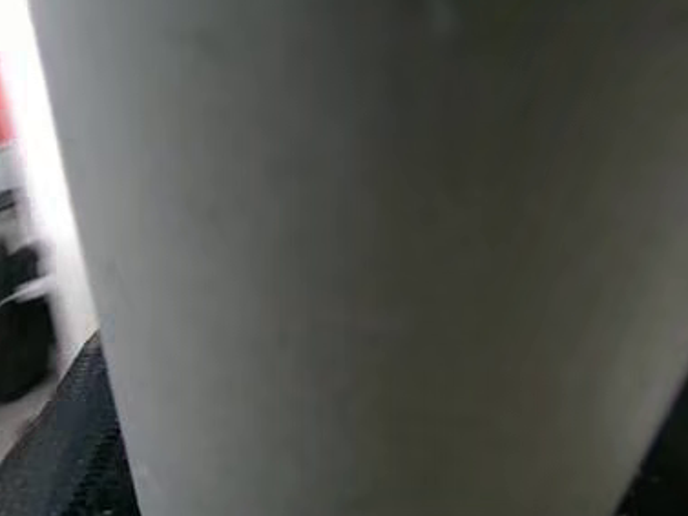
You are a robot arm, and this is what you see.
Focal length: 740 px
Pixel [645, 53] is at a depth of 45 millimetres.
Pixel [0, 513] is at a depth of 59 millimetres.
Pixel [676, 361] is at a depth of 64 millimetres.
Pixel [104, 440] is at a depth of 64 millimetres.
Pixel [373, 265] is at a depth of 50 millimetres.
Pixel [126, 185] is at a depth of 51 millimetres.
